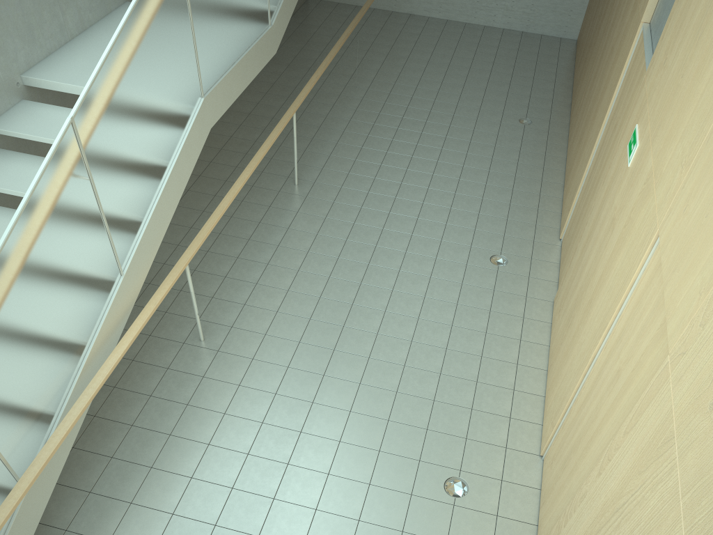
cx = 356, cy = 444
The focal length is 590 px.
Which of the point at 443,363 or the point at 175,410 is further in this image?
the point at 443,363

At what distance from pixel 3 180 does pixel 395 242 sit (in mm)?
3589

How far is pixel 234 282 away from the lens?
5765 millimetres

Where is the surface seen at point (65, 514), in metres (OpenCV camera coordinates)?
(-2.05, 0.49, 4.18)

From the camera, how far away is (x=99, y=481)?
14.3ft

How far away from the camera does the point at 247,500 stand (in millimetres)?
4322

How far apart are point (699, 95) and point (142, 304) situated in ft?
14.8

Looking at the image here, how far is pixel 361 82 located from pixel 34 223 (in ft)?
23.0

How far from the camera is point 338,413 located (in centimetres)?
485

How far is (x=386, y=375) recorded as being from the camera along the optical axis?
513 cm

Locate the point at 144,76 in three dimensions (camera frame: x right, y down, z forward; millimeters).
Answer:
(-1338, -2319, 3733)

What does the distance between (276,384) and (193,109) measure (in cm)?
215

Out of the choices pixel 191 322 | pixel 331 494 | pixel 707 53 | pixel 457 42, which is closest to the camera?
pixel 707 53

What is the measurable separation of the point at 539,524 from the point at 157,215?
3.53 meters

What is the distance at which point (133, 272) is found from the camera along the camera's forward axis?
4.10 meters

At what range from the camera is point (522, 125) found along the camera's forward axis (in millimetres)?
7998

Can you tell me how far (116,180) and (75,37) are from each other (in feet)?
8.58

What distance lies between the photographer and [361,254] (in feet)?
20.1

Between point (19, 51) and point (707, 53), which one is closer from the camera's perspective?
point (707, 53)

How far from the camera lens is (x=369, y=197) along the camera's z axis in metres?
6.77

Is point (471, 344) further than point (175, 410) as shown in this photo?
Yes

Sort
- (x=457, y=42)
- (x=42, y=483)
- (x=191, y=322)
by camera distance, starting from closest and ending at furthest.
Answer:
(x=42, y=483) < (x=191, y=322) < (x=457, y=42)

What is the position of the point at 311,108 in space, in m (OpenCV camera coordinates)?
(-0.61, -4.54, 7.98)
